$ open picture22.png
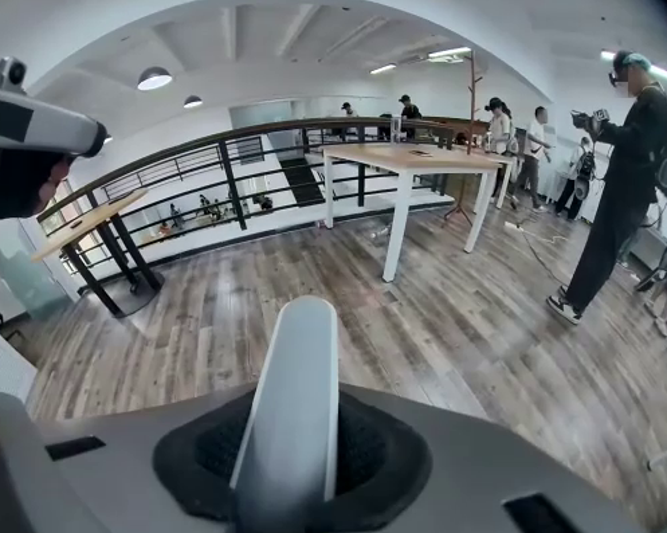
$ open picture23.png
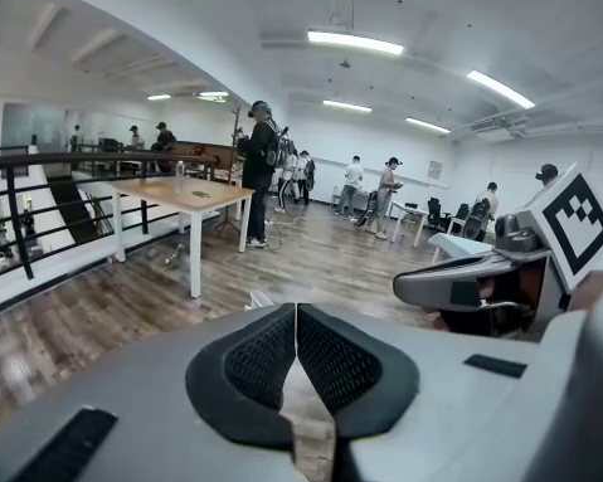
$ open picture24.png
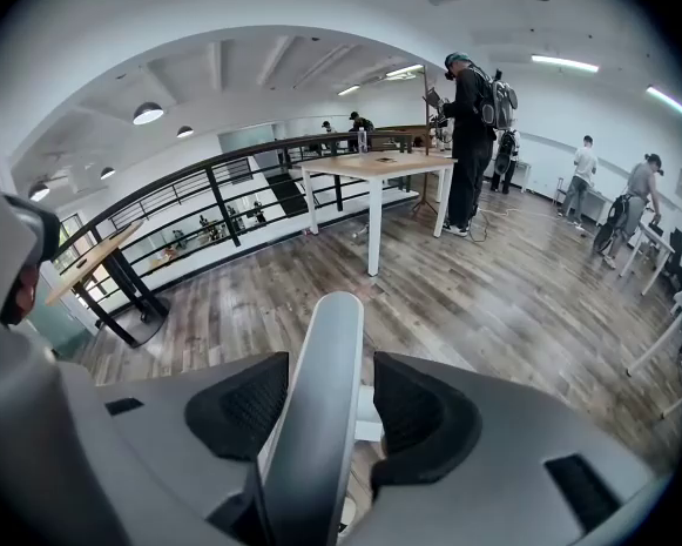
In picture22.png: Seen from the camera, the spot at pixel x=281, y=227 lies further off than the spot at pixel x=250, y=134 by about 46 cm.
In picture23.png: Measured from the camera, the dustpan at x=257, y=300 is 41 cm away.
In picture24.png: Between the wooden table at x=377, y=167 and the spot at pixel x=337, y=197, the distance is 122 cm.
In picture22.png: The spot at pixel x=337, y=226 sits 205 cm from the camera.
